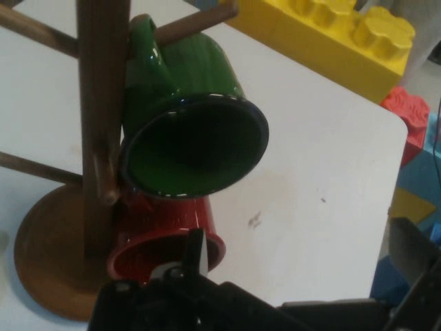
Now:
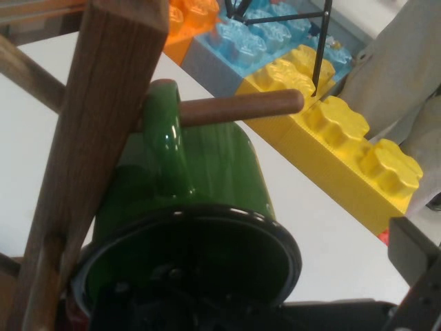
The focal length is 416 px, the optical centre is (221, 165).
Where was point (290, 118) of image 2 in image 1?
[276, 9]
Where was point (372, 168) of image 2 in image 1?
[365, 39]
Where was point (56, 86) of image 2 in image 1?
[70, 41]
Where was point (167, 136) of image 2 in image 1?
[151, 57]
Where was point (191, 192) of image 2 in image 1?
[178, 90]
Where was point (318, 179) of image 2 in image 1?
[316, 63]
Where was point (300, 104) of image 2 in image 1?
[235, 10]
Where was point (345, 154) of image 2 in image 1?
[337, 31]
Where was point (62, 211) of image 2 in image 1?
[99, 126]
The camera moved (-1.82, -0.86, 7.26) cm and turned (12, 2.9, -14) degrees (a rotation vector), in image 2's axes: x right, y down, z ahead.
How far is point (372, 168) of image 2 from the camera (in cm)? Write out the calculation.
In image 1: (365, 39)
Lens distortion: small
With the camera's turn undone = (365, 39) rotated by (-12, -2.9, 14) degrees = (352, 164)
Disparity in x = 352 − 372 = -20 px
Pixels from centre = 352 − 221 = 131 px
Depth = (focal length × move right − pixels from centre × move ahead) ÷ disparity = (416 × (-1.82) − 131 × 7.26) ÷ (-20) = (-757.12 − 951.06) ÷ (-20) = -1708.18 ÷ (-20) = 85.4 cm
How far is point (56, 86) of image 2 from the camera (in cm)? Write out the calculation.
In image 1: (70, 41)
Lens distortion: small
With the camera's turn undone = (70, 41) rotated by (-12, -2.9, 14) degrees = (77, 96)
Disparity in x = 77 − 56 = 21 px
Pixels from centre = 77 − 221 = -144 px
Depth = (focal length × move right − pixels from centre × move ahead) ÷ disparity = (416 × (-1.82) − (-144) × 7.26) ÷ 21 = (-757.12 − (-1045.44)) ÷ 21 = 288.32 ÷ 21 = 13.7 cm
